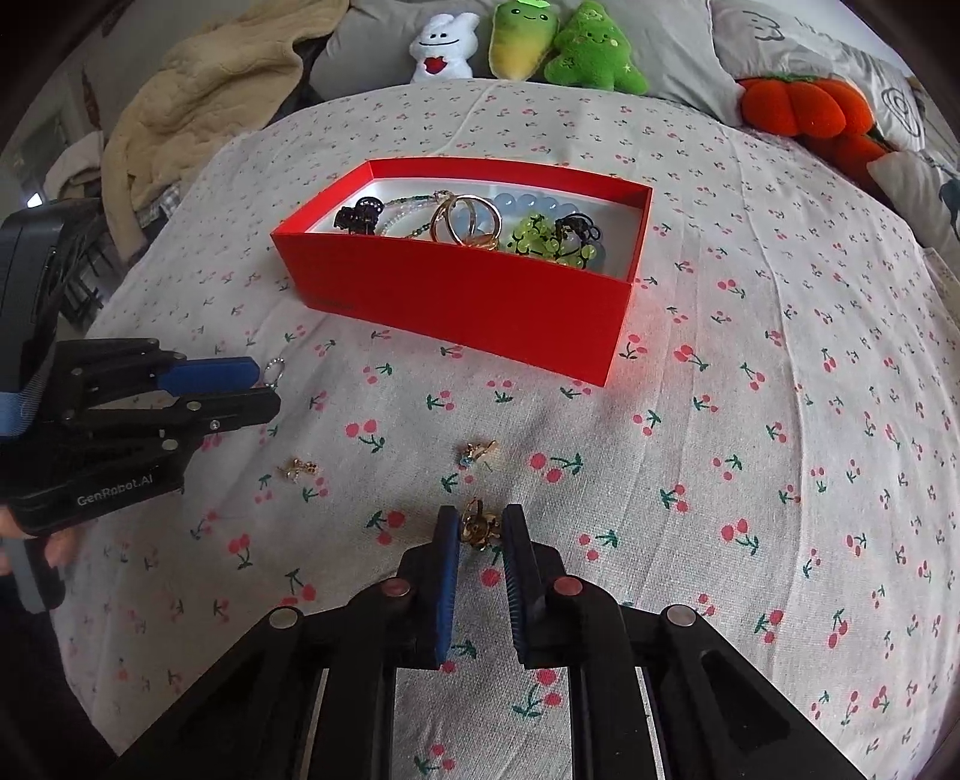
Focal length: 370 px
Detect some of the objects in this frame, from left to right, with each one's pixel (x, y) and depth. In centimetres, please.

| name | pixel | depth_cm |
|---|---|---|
| black hair claw clip | [362, 218] | 15.9 |
| gold hoop earring | [488, 242] | 13.6 |
| red box | [567, 321] | 13.0 |

